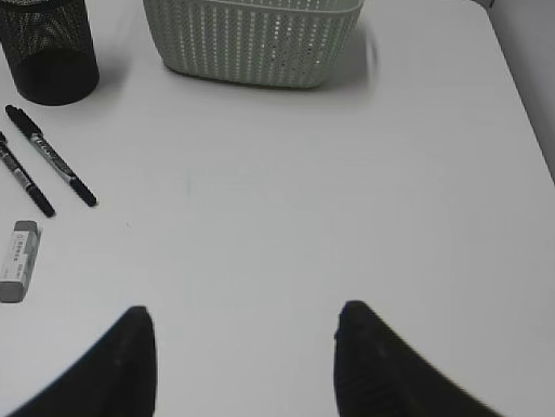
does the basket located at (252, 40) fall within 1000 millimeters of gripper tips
yes
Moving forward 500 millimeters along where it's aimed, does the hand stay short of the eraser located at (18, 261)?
no
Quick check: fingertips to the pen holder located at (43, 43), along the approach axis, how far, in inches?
The pen holder located at (43, 43): 14.4 inches.
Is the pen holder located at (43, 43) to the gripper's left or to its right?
It's left for the pen holder located at (43, 43).
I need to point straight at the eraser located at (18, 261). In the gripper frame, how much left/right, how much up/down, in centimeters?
The alignment correction needed for the eraser located at (18, 261) in the tool frame is 15.4 centimeters to the left and 9.4 centimeters down.
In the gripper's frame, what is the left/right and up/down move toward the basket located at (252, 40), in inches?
The alignment correction needed for the basket located at (252, 40) in the gripper frame is 0.4 inches to the right and 1.4 inches up.
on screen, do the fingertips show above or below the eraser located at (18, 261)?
In the photo, the fingertips are below the eraser located at (18, 261).
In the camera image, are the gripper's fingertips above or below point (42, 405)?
In the camera image, the gripper's fingertips are above point (42, 405).
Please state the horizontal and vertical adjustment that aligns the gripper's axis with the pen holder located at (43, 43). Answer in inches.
The gripper should go 6.3 inches to the left and 1.4 inches up.
